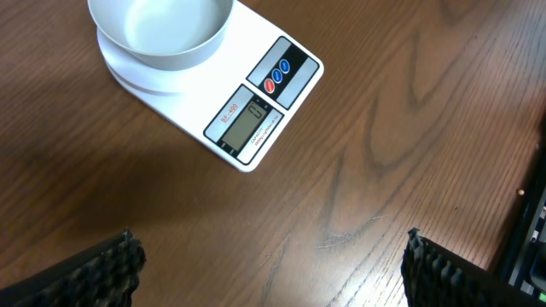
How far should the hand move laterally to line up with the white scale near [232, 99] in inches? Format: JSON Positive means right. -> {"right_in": -1.7}
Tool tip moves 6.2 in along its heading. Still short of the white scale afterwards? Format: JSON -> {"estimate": true}
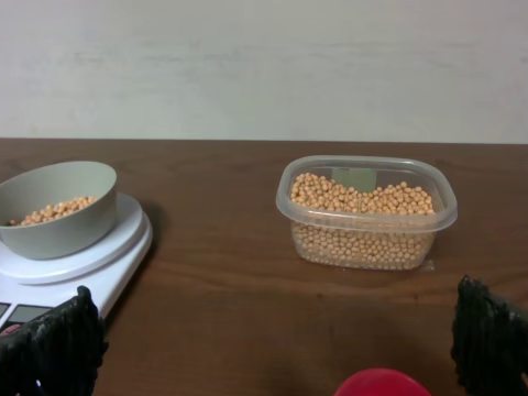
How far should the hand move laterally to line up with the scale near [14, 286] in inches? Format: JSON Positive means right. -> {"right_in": -9.0}
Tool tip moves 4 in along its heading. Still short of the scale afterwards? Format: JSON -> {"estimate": true}
